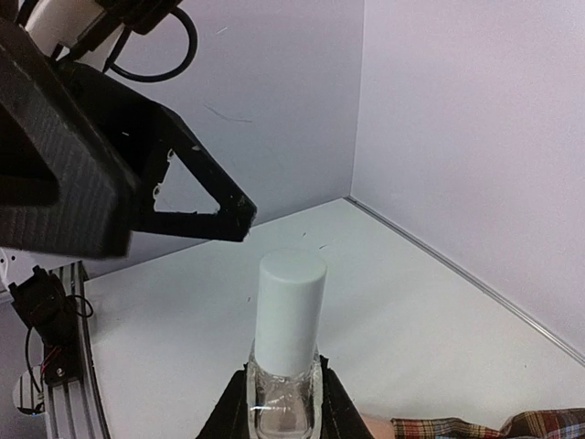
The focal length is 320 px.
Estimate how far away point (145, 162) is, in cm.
13.9
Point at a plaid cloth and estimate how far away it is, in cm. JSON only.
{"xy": [526, 424], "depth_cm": 28.2}
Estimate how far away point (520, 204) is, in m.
0.493
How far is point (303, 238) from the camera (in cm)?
73.2
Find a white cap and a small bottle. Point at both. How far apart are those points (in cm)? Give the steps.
White cap: pixel (291, 287), depth ~ 6.6 cm
Small bottle: pixel (285, 379), depth ~ 7.3 cm
Offset in the image plane ~ 2.6 cm
Depth offset = 7.3 - 6.6 = 0.7 cm
Distance = sqrt(offset in the image plane**2 + depth offset**2) = sqrt(2.6**2 + 0.7**2) = 2.7 cm
